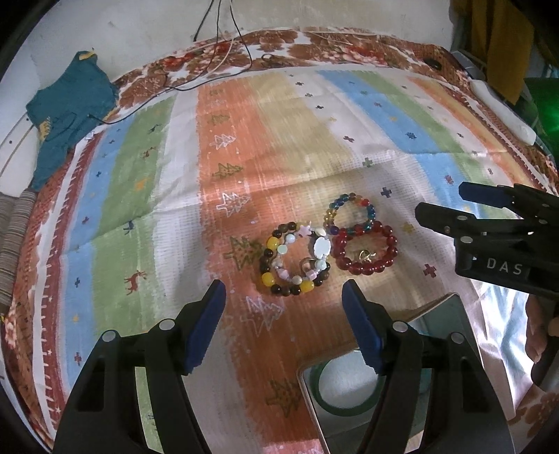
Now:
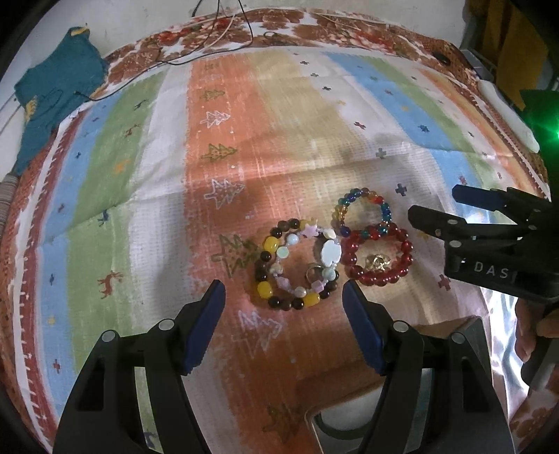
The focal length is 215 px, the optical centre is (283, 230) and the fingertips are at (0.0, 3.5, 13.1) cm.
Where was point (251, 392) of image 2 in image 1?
[257, 365]
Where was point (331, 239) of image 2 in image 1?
[321, 236]
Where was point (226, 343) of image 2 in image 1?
[235, 323]
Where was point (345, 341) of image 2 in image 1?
[337, 321]
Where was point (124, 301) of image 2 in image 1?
[149, 295]
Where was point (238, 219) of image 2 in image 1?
[245, 224]
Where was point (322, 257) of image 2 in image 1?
[315, 251]
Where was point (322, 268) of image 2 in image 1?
[315, 260]
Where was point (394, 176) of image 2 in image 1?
[379, 181]
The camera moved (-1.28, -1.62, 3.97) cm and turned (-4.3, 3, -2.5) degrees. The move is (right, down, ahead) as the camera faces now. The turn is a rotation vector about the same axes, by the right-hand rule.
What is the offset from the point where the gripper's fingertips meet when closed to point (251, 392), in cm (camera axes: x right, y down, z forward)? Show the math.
Same point in image 1: (257, 365)
Lens distortion: too large to triangulate
Estimated depth ≈ 12.8 cm
Right of the camera ≈ -2.4 cm
Down from the camera ≈ 12.3 cm
From the fingertips = (right, down, depth) - fingertips = (-2.4, 12.3, 12.8) - (0.0, 3.5, 13.1) = (-2.4, 8.8, -0.3) cm
Between the fingers? no
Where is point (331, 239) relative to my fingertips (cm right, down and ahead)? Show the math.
Same point in image 1: (321, 236)
Lens distortion: small
Corrected for the turn = (321, 236) rotated by (4.3, -3, 2.5) degrees = (310, 221)
Disparity in x = 310 - 331 = -21 px
Pixels from centre = 310 - 283 = 27 px
Depth = (focal length · move right - pixels from centre · move ahead) / disparity = (215 · (-1.28) - 27 · 3.97) / (-21) = (-275.2 - 107.19) / (-21) = -382.39 / (-21) = 18.2 cm
Right of the camera = (x - centre x) · depth / focal length = (331 - 283) · 18.2 / 215 = 4.1 cm
Down from the camera = (y - centre y) · depth / focal length = (239 - 230) · 18.2 / 215 = 0.8 cm
From the fingertips = (right, down, depth) - fingertips = (4.1, 0.8, 18.2) - (0.0, 3.5, 13.1) = (4.1, -2.7, 5.1) cm
Between the fingers? no
